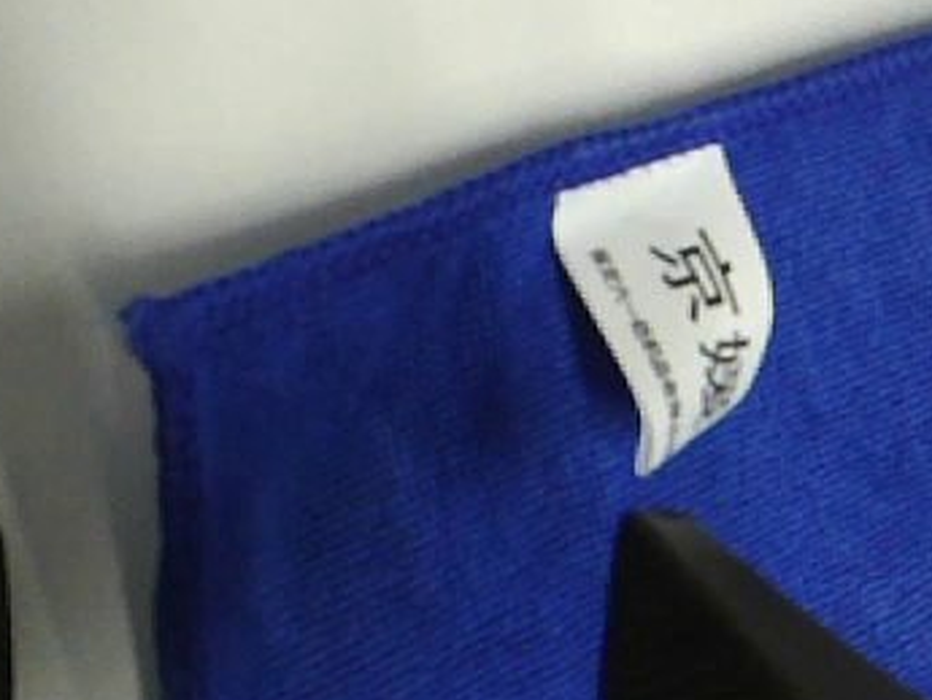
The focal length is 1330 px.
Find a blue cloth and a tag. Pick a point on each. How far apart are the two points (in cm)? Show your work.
Blue cloth: at (398, 417), depth ≈ 14.3 cm
Tag: at (663, 258), depth ≈ 15.2 cm
Gap in the image plane ≈ 3.5 cm
Depth gap = 15.2 - 14.3 = 0.9 cm
Distance = √(gap in the image plane² + depth gap²) = √(3.5² + 0.9²) = 3.6 cm
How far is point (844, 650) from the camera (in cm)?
9.3
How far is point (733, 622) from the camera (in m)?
0.096
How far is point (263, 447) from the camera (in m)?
0.134
